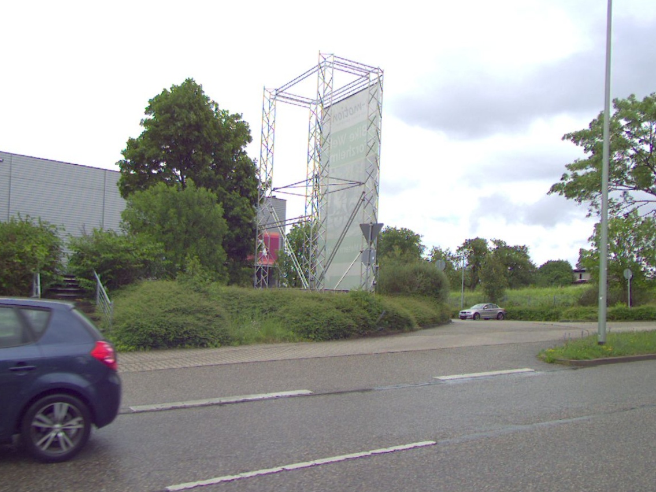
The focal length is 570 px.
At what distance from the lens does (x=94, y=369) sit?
198 inches

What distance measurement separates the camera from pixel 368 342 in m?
15.0

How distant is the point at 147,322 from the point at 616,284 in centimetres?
4008

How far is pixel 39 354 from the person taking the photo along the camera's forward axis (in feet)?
15.7

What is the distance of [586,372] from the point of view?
11.7 metres

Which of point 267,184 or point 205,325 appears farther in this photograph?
point 267,184

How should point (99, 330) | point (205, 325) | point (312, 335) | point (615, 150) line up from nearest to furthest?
point (99, 330)
point (205, 325)
point (312, 335)
point (615, 150)

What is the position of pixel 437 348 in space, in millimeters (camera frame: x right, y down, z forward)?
(2677, 2470, 14580)

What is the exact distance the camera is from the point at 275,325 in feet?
51.3

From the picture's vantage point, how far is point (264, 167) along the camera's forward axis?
24.9m

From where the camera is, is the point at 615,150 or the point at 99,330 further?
the point at 615,150

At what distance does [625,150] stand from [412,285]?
9223 millimetres

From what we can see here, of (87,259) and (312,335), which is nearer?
(312,335)

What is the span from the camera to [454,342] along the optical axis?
1561 centimetres

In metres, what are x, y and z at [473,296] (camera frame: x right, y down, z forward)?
(13.89, 4.81, 57.58)

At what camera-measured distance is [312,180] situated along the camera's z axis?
69.5ft

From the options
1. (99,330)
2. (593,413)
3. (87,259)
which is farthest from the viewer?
(87,259)

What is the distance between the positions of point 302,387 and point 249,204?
19946mm

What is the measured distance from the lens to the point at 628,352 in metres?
15.3

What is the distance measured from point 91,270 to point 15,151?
117ft

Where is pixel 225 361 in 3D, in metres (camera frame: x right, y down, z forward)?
(-2.06, 2.22, 11.15)

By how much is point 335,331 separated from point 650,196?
11.9 m

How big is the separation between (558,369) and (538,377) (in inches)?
56.2
